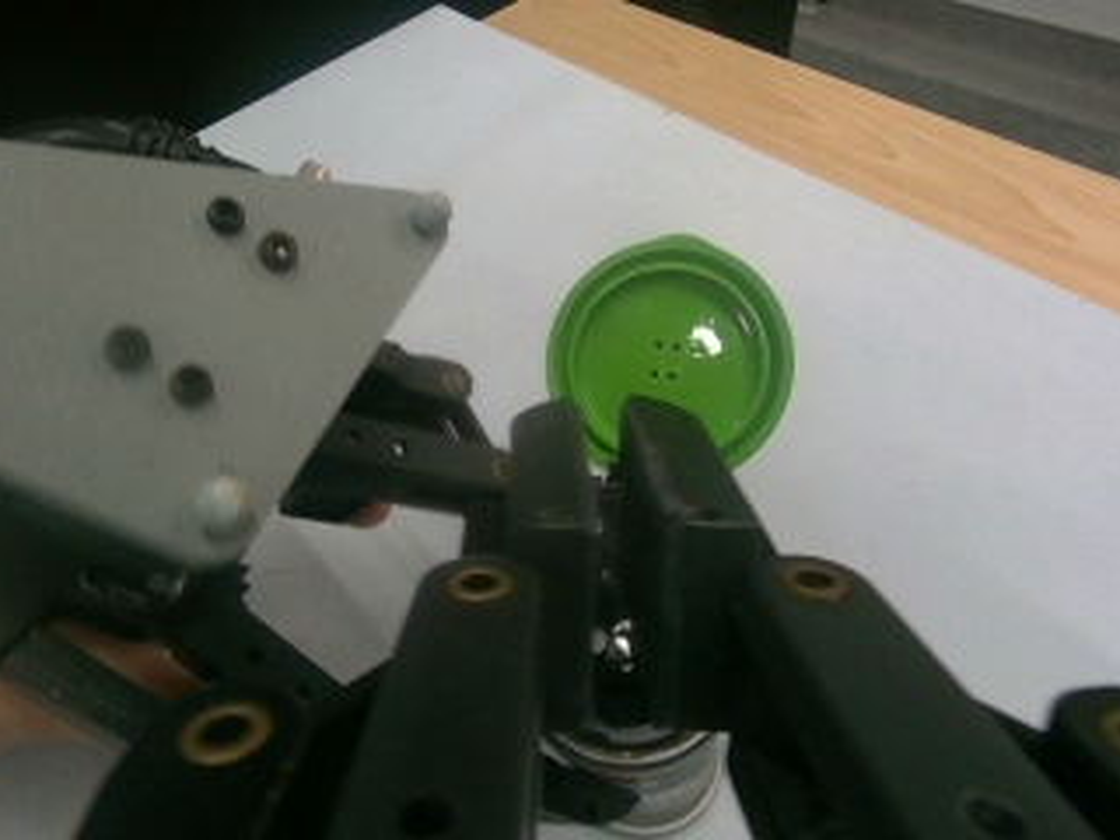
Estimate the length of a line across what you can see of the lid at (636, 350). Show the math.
Real size ~ 3.9 cm
Edge pixels: (551, 350), (792, 350)
Apparent size = 792 - 551 = 241 px
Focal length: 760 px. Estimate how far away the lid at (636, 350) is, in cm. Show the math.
Distance = focal length * real size / apparent size = 760 * 3.9 / 241 = 12.3 cm
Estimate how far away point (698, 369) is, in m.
0.13
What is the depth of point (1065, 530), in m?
0.21
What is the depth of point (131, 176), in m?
0.07
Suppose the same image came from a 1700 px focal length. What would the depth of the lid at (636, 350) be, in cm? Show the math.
Distance = focal length * real size / apparent size = 1700 * 3.9 / 241 = 27.5 cm
